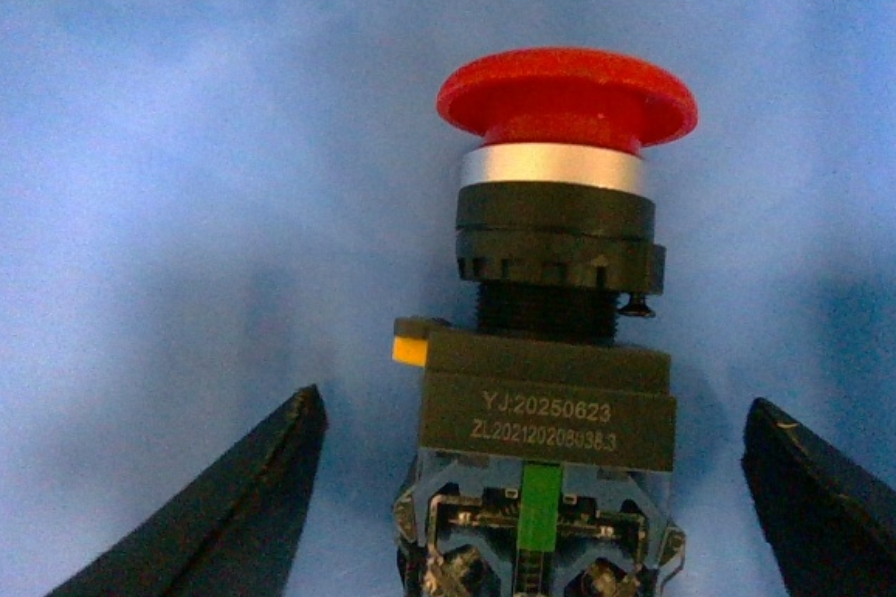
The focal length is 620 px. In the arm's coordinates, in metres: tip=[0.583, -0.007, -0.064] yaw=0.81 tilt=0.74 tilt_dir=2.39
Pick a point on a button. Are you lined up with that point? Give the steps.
Button: pixel (554, 348)
Where the gripper would land if it went straight down: (521, 394)
Error right in the image ~ 0.002 m
Error up in the image ~ 0.006 m
Image right, in the arm's axes = (cos(yaw), sin(yaw)) = (cos(0.81), sin(0.81)) = (0.689, 0.724)
Image up, in the arm's axes = (-sin(yaw), cos(yaw)) = (-0.724, 0.689)
Move = error right * image right + error up * image up = 0.002 * (0.689, 0.724) + 0.006 * (-0.724, 0.689) = (-0.003, 0.006) m
Goal = tip + move = (0.583, -0.007) + (-0.003, 0.006) = (0.580, -0.001) m
Length of the move = sqrt((-0.003)**2 + 0.006**2) = 0.007 m
Lined up (within 0.02 m)? 0.007 < 0.02, so yes
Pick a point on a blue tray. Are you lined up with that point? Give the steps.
Blue tray: pixel (205, 193)
Where the gripper would land if it went straight down: (521, 394)
Error right in the image ~ -0.057 m
Error up in the image ~ 0.035 m
Image right, in the arm's axes = (cos(yaw), sin(yaw)) = (cos(0.81), sin(0.81)) = (0.689, 0.724)
Image up, in the arm's axes = (-sin(yaw), cos(yaw)) = (-0.724, 0.689)
Move = error right * image right + error up * image up = -0.057 * (0.689, 0.724) + 0.035 * (-0.724, 0.689) = (-0.065, -0.017) m
Goal = tip + move = (0.583, -0.007) + (-0.065, -0.017) = (0.518, -0.024) m
Length of the move = sqrt((-0.065)**2 + (-0.017)**2) = 0.067 m
Lined up (within 0.02 m)? 0.067 >= 0.02, so no
